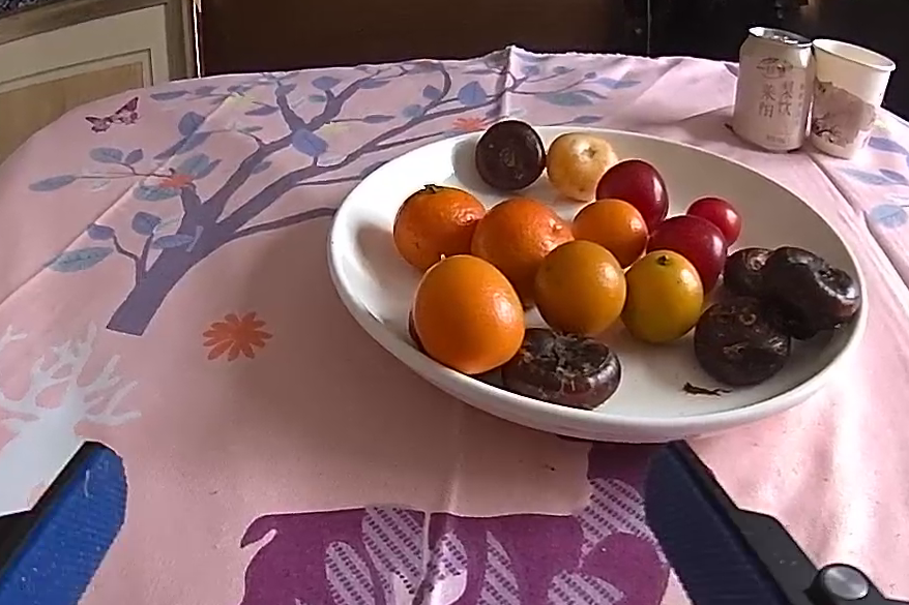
[request] If x increases rightward in the image, is the image x of the paper cup minus the image x of the orange at pixel (464, 316) negative or positive?
[reply] positive
[request] Comparing closeness to the camera, which of these claims is a mistake: the orange at pixel (464, 316) is nearer or the paper cup is nearer?
[reply] the paper cup is nearer
[request] Seen from the camera, does reaching the orange at pixel (464, 316) from its left put the hand between the paper cup and the orange at pixel (464, 316)?
[reply] no
[request] To move the white plate at pixel (688, 177) off the picture by the shortest route, should it be slid right or left?
[reply] right
[request] Reading the photo right to left like a line of Arabic text, do you come to the white plate at pixel (688, 177) after or before the photo's centre?
[reply] before
